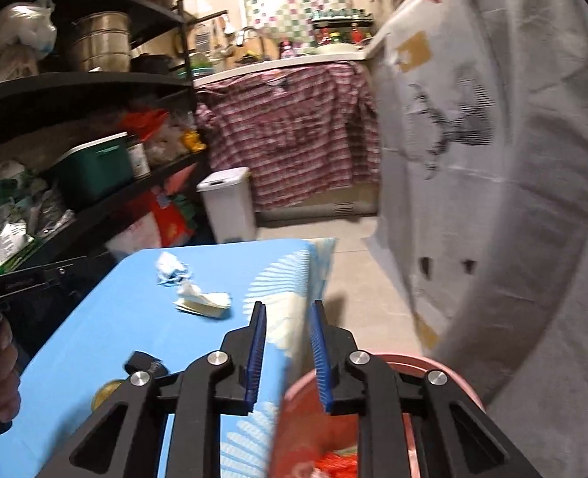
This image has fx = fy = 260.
What's the camera depth reading for the point at (227, 309), in millimetres?
Answer:
approx. 365mm
How distant is the point at (232, 284) from the point at (227, 309), in millimetres?
Answer:
approx. 62mm
The point at (241, 437) — depth, in millimetres?
Answer:
approx. 187mm
